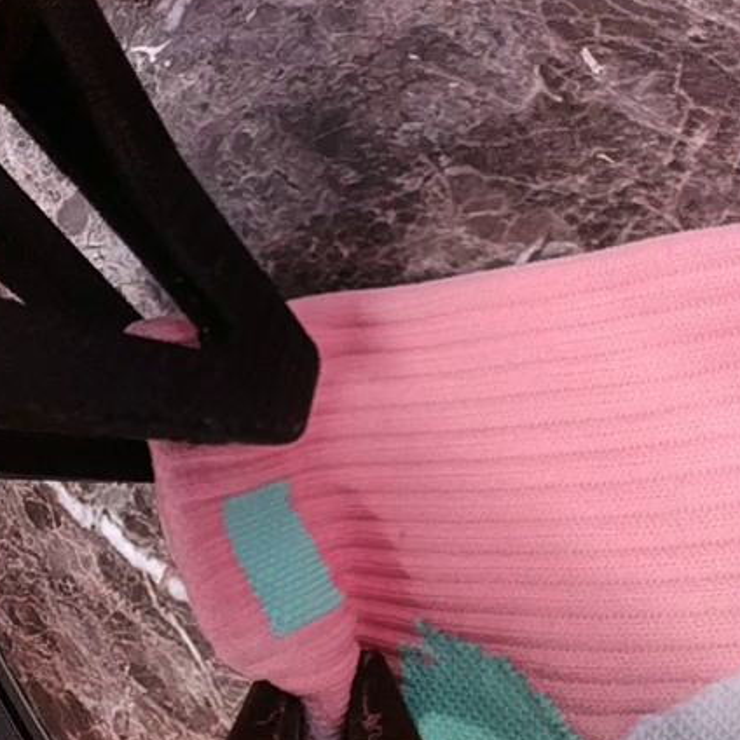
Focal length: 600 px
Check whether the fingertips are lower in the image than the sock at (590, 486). yes
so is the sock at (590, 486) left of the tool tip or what no
